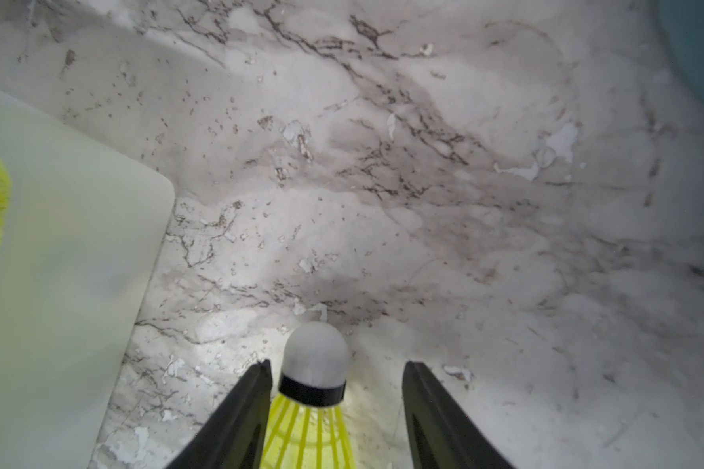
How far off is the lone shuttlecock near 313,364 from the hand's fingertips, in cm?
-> 0.9 cm
